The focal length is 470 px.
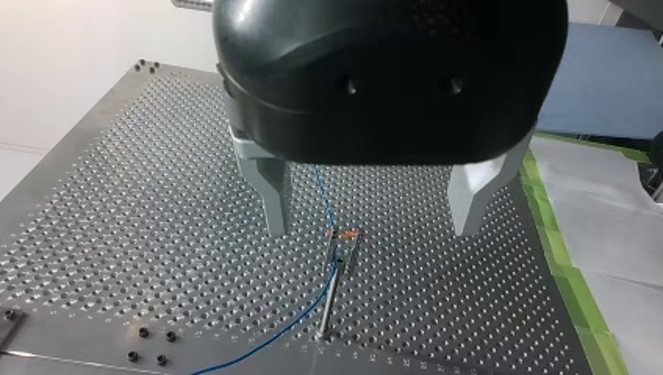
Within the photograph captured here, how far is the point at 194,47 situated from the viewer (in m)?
1.514

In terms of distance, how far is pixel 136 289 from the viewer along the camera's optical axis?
57.0cm

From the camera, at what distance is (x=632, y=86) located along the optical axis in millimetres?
1193

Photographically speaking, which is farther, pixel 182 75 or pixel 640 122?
pixel 640 122

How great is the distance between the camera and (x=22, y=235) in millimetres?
605

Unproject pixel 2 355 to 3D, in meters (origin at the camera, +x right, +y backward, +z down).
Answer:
(-0.339, -0.479, 0.155)

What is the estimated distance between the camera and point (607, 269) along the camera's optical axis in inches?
29.26

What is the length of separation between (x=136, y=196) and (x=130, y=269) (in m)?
0.145

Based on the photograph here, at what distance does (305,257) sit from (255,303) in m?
0.106

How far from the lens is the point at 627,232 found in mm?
832

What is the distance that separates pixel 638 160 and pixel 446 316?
0.732 m

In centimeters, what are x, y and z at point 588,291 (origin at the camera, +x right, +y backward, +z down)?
(36.6, -69.4, 13.0)

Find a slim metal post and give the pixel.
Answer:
(332,294)

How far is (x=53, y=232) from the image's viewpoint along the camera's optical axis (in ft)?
2.030

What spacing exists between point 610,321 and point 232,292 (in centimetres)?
51.4

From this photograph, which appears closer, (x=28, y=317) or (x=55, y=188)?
(x=28, y=317)

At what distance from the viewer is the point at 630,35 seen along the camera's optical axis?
4.422ft

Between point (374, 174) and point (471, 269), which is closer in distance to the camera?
point (471, 269)
